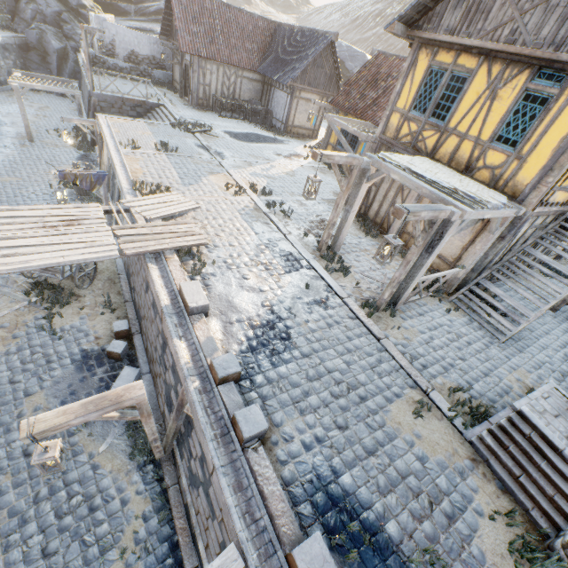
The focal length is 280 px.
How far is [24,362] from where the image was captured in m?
7.52

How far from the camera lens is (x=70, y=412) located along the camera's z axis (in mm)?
4020

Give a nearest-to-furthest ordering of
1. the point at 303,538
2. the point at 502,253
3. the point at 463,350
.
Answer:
the point at 303,538, the point at 463,350, the point at 502,253

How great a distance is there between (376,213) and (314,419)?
897cm

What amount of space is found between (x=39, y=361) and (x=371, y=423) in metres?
8.53

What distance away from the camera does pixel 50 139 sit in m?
18.0

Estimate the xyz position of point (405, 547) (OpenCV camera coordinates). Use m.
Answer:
(1.62, 3.52, 3.80)

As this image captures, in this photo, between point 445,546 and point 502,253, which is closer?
point 445,546

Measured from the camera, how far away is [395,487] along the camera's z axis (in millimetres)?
4332

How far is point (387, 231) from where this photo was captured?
1115cm

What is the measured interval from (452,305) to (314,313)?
475cm

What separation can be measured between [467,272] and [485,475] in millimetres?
5765

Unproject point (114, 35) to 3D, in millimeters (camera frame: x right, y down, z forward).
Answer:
(-12371, -18120, 20672)

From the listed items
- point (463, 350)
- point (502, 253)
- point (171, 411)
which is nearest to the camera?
point (171, 411)

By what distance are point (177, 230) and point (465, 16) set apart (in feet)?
31.9

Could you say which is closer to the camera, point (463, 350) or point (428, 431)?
point (428, 431)

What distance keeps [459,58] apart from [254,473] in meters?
11.5

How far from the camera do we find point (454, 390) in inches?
235

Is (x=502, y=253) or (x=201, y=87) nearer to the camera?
(x=502, y=253)

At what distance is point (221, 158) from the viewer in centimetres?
1334

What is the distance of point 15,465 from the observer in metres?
5.93

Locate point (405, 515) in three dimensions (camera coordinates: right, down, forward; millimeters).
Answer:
(1741, 3323, 4082)

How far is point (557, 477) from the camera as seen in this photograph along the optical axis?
4.59 metres
